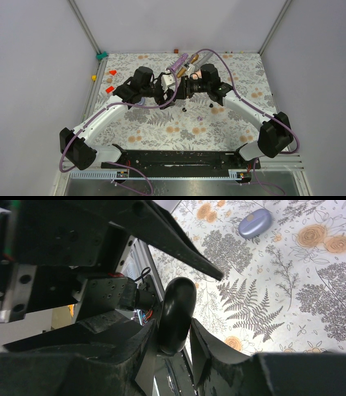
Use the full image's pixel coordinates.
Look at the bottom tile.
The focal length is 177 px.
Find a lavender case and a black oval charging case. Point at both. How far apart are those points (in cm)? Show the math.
Lavender case: at (255, 223), depth ≈ 34.2 cm
Black oval charging case: at (176, 307), depth ≈ 12.2 cm
Offset across the image ≈ 22.0 cm
Depth offset = 34.2 − 12.2 = 22.0 cm
Straight-line distance = √(offset across the image² + depth offset²) = √(22.0² + 22.0²) = 31.1 cm
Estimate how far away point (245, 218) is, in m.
0.359
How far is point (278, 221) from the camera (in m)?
0.336
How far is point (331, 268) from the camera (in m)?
0.266
